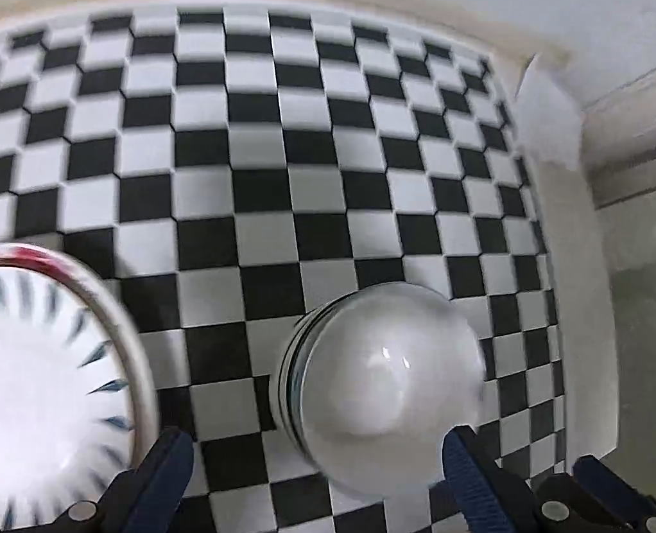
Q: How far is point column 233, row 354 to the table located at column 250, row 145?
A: 153mm.
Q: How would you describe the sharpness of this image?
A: The image is somewhat soft, with fine details appearing slightly blurred.
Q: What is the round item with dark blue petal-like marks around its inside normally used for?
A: It appears to be a plate or similar dish, which is normally used for serving food.
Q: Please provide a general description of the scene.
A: The scene shows a surface with a black and white checkered pattern, viewed from above. A stack of pale, rounded dishes rests near the centre, and a patterned dish with a red patch on its rim is partly visible at the left. Dark gripper fingers with blue pads extend into the lower part of the view.
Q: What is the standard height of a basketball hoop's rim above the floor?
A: The rim of a standard basketball hoop is 10 feet, or about 3.05 metres, above the floor.
